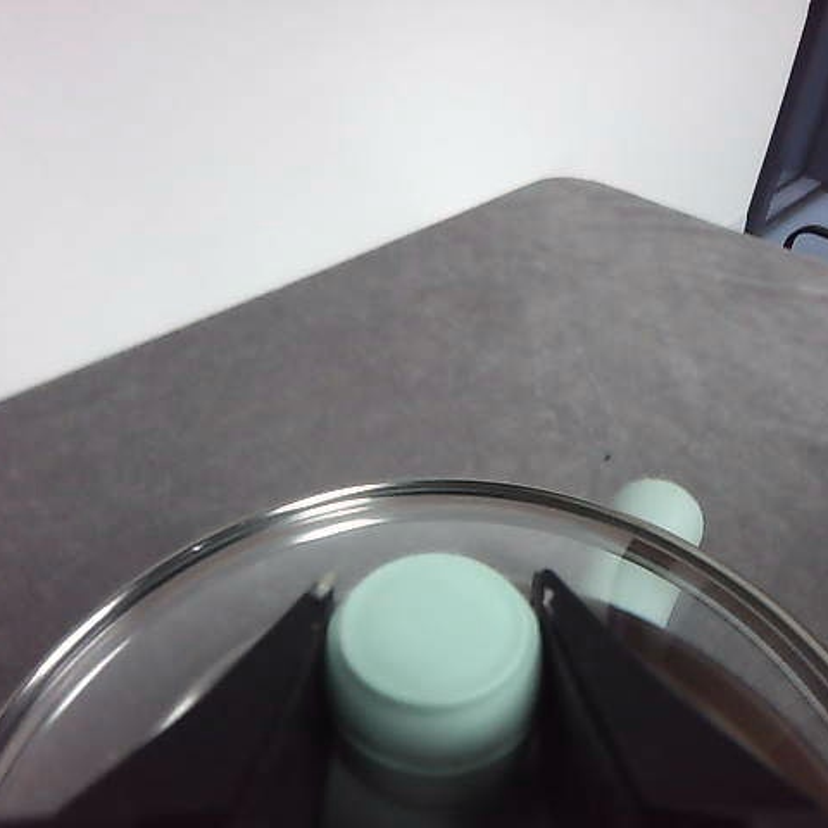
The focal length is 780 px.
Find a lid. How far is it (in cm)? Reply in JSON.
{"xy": [135, 664], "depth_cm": 15.0}
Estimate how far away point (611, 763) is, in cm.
7.8
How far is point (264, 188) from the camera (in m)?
0.563
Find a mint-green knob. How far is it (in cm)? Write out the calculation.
Position in the image: (433, 639)
Edge pixels: (433, 554), (433, 773)
Size in pixels = 773 - 554 = 219 px
Actual size ≈ 2.8 cm
Distance = focal length · actual size / size in pixels = 780 · 2.8 / 219 = 10.0 cm
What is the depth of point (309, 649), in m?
0.098
